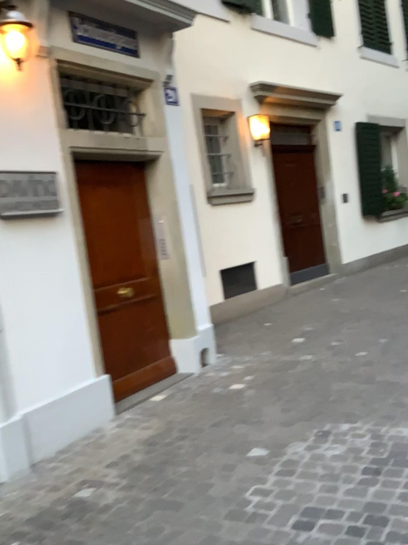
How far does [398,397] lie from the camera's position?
402cm

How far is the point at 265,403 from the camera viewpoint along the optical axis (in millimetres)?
4254

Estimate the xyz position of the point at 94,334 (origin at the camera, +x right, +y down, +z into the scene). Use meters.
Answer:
(-0.80, 0.45, 4.57)

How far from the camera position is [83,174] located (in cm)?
472

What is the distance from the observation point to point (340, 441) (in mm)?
3461

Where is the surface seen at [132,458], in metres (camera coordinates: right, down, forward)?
(-0.41, 1.07, 3.61)

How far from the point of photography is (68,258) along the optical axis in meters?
4.25

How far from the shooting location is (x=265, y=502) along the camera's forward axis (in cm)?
288

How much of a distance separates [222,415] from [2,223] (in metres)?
1.85

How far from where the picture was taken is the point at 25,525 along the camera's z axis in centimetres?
300

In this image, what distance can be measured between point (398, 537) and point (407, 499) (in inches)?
12.0

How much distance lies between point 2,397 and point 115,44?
2.74 m

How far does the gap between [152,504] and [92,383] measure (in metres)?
1.46

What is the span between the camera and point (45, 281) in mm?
4039

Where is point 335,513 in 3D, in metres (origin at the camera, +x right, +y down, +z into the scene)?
(0.57, 1.04, 2.70)

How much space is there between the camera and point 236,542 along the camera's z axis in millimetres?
2575
